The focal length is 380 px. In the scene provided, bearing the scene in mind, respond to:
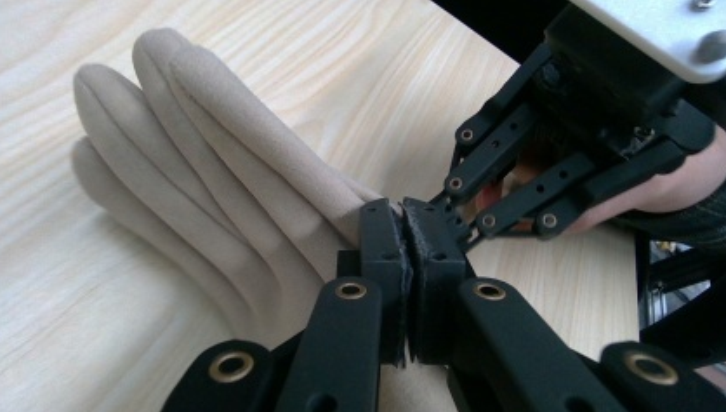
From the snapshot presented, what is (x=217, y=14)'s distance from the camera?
0.24 meters

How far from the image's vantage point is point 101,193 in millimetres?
132

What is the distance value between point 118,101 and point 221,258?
0.198ft

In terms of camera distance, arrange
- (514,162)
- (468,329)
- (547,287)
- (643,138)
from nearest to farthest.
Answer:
(468,329)
(643,138)
(514,162)
(547,287)

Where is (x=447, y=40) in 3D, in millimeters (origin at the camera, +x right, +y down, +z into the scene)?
(74, -146, 332)

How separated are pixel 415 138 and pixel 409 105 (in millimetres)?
30

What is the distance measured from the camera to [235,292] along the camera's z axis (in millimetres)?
146

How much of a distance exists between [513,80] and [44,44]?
221 millimetres

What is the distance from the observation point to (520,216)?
15.4 cm

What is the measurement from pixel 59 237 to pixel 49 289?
0.02 m

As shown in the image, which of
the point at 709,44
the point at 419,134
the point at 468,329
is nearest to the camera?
the point at 468,329

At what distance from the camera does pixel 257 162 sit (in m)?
0.11

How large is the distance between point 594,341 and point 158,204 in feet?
0.79

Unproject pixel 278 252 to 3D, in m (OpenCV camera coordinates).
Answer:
(-0.028, 0.016, 0.125)

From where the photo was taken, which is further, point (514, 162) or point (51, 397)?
point (514, 162)

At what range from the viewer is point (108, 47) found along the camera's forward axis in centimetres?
19.3

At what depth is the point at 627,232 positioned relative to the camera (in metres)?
0.29

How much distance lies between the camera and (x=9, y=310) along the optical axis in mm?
125

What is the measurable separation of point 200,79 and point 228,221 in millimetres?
50

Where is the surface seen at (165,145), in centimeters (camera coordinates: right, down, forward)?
(-6.5, -2.0, 12.3)

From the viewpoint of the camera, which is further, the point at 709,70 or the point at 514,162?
the point at 514,162

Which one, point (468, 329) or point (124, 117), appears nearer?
point (468, 329)

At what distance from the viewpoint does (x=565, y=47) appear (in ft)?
0.45
